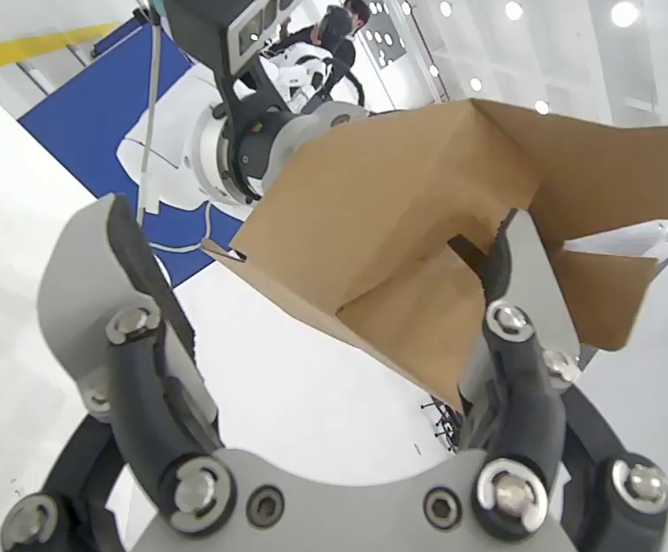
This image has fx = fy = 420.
From the viewpoint of this photo, point column 624, row 40 is 4.789 m away.
Relative to the camera, point column 142, row 97 sits at a depth of 0.996 m.
The distance separating point column 96, row 311 and point column 142, row 97 is roughly 1.101 m.
The direct distance between point column 630, row 203 and point column 624, row 40 works out to 6.693 m.
Point column 96, row 311 appears at a camera distance of 0.087 m.
The camera is separated from point column 630, row 203 by 0.122 m.
Subtracting the depth of point column 556, row 371 from that of point column 277, row 104 gives 0.174 m.
The depth at point column 102, row 427 is 0.090 m.
